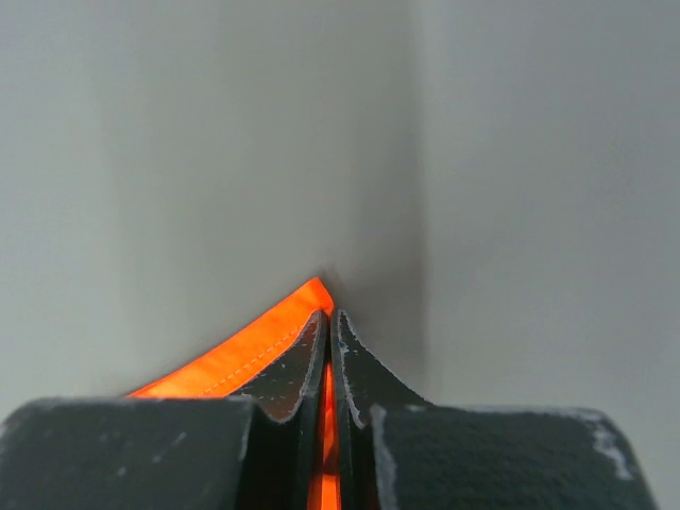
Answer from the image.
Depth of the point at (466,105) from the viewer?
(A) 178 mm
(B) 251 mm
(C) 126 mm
(C)
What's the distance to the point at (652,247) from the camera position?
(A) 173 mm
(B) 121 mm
(B)
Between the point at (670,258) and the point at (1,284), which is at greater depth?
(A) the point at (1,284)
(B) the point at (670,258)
(A)
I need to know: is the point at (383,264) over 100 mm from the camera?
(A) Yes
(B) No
(A)
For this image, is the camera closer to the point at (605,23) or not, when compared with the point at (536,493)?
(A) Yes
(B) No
(B)
